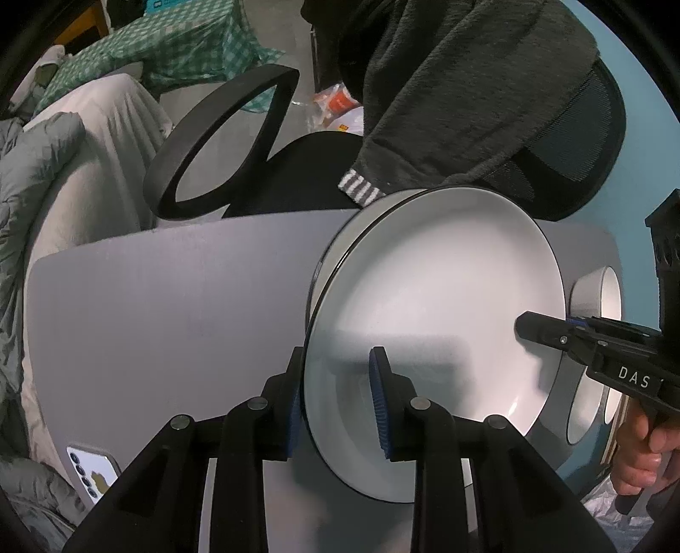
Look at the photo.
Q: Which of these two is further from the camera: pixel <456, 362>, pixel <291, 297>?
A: The more distant is pixel <291, 297>.
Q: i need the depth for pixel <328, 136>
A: 432 mm.
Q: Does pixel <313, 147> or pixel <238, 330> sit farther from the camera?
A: I think pixel <313, 147>.
